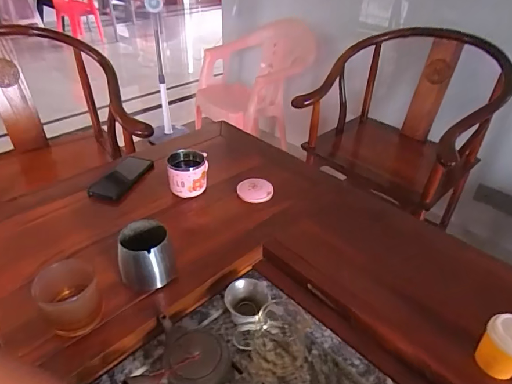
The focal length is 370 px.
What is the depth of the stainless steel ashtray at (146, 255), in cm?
59.7
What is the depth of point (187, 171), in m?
0.758
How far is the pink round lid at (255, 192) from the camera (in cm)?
80.5
